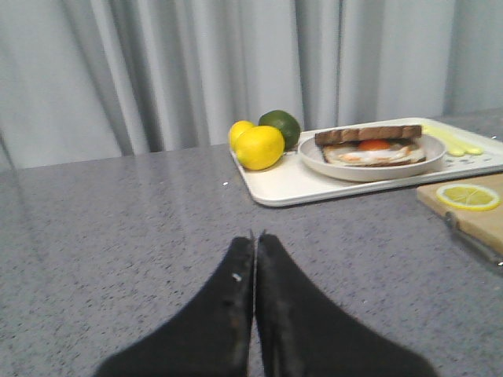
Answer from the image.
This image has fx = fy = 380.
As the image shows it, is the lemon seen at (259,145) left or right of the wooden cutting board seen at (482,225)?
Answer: left
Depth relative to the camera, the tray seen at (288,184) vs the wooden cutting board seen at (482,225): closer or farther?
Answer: farther
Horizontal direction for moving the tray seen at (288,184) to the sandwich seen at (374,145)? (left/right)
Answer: right
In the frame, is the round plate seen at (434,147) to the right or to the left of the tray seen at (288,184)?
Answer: right
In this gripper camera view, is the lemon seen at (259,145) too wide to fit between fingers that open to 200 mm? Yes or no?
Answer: no
